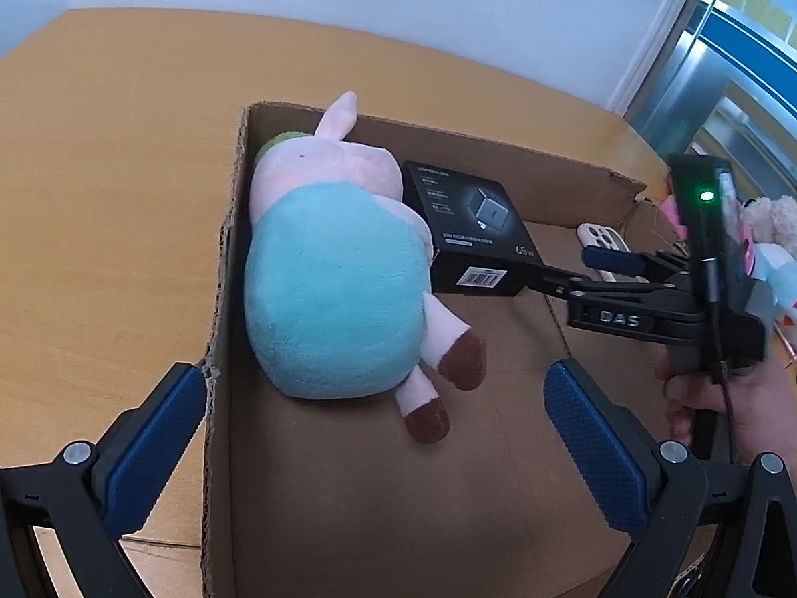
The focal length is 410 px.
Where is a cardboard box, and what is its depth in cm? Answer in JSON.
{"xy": [341, 532], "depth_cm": 17.3}
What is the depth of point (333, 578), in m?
0.154
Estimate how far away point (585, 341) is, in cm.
31.6
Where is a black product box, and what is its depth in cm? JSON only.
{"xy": [486, 251], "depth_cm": 28.6}
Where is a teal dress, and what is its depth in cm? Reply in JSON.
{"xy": [337, 273], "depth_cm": 17.1}
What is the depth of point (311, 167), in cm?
22.1
